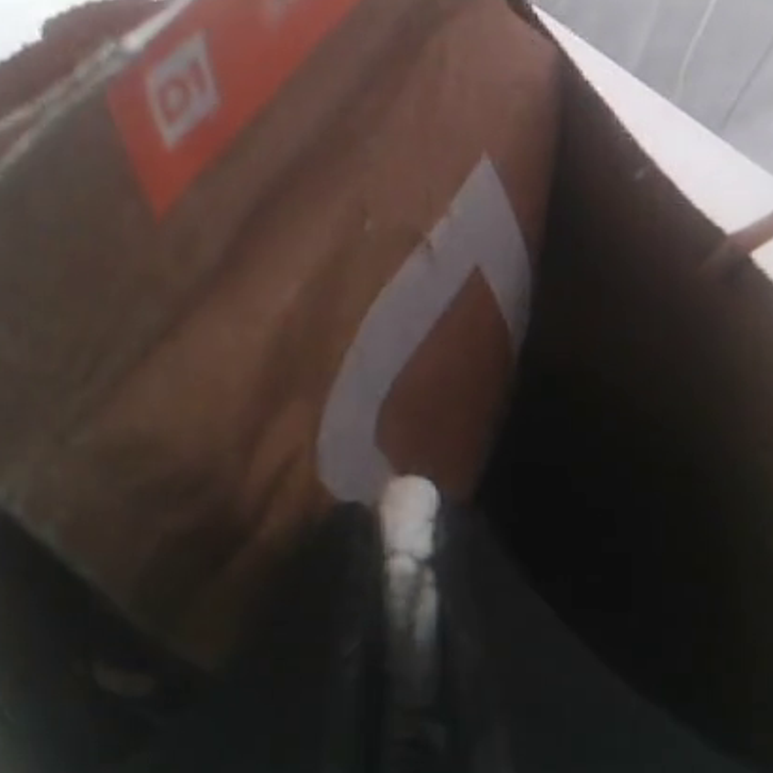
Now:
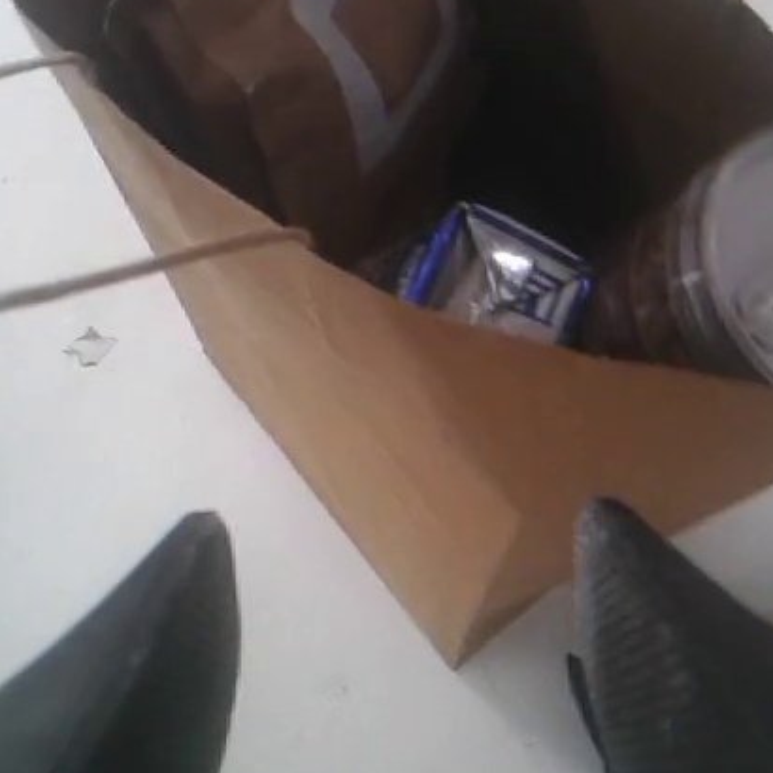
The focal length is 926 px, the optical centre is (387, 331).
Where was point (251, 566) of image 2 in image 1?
out of view
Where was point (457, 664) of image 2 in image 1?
out of view
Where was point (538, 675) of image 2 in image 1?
out of view
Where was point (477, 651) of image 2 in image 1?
out of view
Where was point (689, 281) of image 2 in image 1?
out of view
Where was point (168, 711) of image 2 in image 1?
on the gripper
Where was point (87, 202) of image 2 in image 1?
out of view
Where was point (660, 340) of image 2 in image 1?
out of view
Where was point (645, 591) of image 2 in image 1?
on the gripper
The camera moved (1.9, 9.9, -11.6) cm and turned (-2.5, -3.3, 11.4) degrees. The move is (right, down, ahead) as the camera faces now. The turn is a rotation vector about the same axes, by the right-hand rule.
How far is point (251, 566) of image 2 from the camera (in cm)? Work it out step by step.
Same point in image 1: out of view, so can't triangulate
Estimated depth ≈ 44.6 cm
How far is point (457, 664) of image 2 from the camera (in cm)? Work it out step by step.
Same point in image 1: out of view, so can't triangulate
Estimated depth ≈ 41.3 cm
